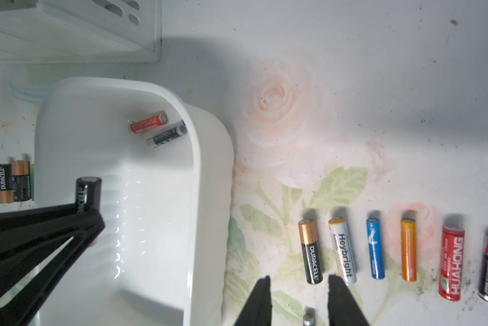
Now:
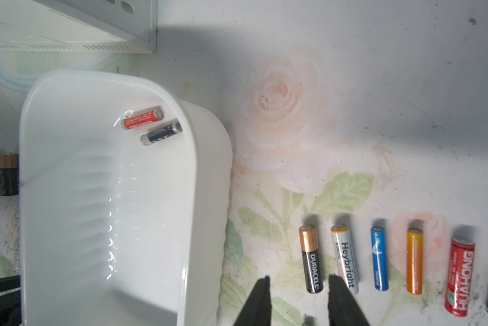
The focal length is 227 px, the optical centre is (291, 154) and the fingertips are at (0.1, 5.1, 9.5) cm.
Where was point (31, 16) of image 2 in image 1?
[47, 30]
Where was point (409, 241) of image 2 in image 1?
[402, 230]
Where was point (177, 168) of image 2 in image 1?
[182, 169]
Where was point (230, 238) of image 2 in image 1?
[232, 234]
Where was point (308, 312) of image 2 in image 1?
[309, 304]
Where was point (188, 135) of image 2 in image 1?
[193, 135]
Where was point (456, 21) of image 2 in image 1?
[439, 22]
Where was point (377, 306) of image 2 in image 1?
[375, 295]
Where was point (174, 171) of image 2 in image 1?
[179, 173]
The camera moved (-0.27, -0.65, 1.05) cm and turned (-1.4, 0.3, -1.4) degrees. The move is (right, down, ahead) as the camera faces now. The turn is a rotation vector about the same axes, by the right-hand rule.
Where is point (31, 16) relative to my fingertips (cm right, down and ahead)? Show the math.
Same point in image 1: (47, 30)
Lens distortion: small
With the camera's turn undone = (47, 30) rotated by (1.4, -0.3, 1.4) degrees = (44, 16)
Shift in x = 44 - 31 = 13 px
Pixels from centre = 44 - 291 = -247 px
Depth = (focal length × move right - pixels from centre × move ahead) / shift = (227 × (-0.27) - (-247) × 1.05) / 13 = (-61.29 - (-259.35)) / 13 = 198.06 / 13 = 15.2 cm
Right of the camera ≈ -17.5 cm
Down from the camera ≈ -8.7 cm
Offset = (right, down, depth) - fingertips = (-17.5, -8.7, 15.2) - (0.1, 5.1, 9.5) = (-17.6, -13.8, 5.7) cm
Between the fingers? no
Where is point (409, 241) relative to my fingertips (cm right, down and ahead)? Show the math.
Same point in image 1: (402, 230)
Lens distortion: small, but non-square pixels can throw off triangulation
Depth ≈ 16.4 cm
Right of the camera ≈ 8.5 cm
Down from the camera ≈ 5.8 cm
Offset = (right, down, depth) - fingertips = (8.5, 5.8, 16.4) - (0.1, 5.1, 9.5) = (8.4, 0.7, 6.9) cm
Between the fingers? no
